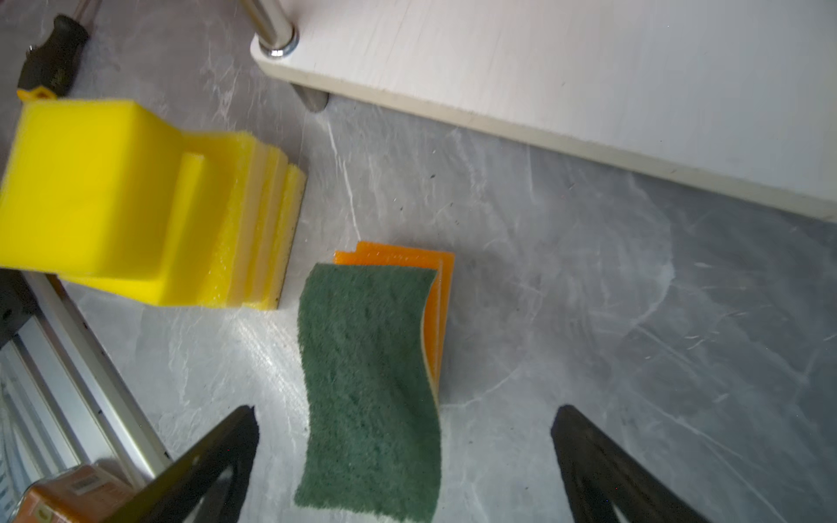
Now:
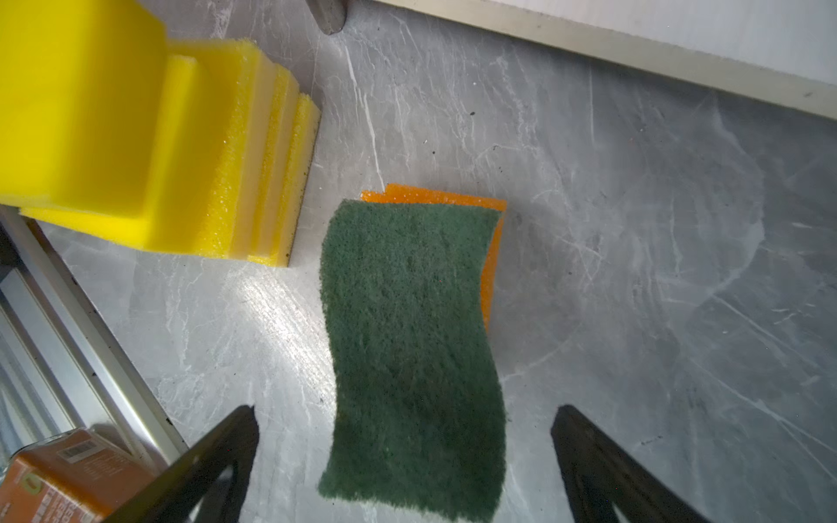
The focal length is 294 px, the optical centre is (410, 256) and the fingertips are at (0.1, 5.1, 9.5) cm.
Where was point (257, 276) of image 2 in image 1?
[250, 319]
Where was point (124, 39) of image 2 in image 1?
[151, 149]
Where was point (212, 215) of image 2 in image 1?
[213, 273]
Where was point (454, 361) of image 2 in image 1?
[400, 390]
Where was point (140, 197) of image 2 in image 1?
[157, 264]
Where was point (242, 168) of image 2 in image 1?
[239, 232]
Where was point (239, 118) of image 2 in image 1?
[237, 193]
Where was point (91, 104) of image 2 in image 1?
[126, 200]
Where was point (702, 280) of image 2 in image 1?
[626, 312]
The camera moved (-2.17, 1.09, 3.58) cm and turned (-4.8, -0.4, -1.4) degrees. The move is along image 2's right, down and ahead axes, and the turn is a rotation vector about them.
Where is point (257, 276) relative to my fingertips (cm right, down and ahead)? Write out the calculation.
Same point in image 1: (250, 319)
Lens distortion: small, but non-square pixels can throw off triangulation
Depth ≈ 22.2 cm
Right of the camera = (x − centre x) × depth ÷ focal length = (257 − 410) × 22.2 ÷ 294 = -11.6 cm
Down from the camera = (y − centre y) × depth ÷ focal length = (276 − 256) × 22.2 ÷ 294 = 1.5 cm
Offset = (right, down, depth) − fingertips = (-11.6, 1.5, 22.2) − (0.1, 5.1, 9.5) = (-11.7, -3.6, 12.7) cm
Between the fingers? no
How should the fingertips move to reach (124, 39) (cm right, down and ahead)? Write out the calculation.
Same point in image 1: (151, 149)
Lens distortion: small
Without the rotation = (151, 149) rotated by (4.8, 0.4, 1.4) degrees = (148, 114)
Shift in y = 114 − 39 = 75 px
Pixels from centre = 114 − 256 = -142 px
Depth = (focal length × move down − pixels from centre × move ahead) ÷ shift = (294 × 1.09 − (-142) × 3.58) ÷ 75 = (320.46 − (-508.36)) ÷ 75 = 828.82 ÷ 75 = 11.1 cm
Right of the camera ≈ -10.9 cm
Down from the camera ≈ -7.7 cm
Offset = (right, down, depth) − fingertips = (-10.9, -7.7, 11.1) − (0.1, 5.1, 9.5) = (-11.0, -12.8, 1.6) cm
Between the fingers? no
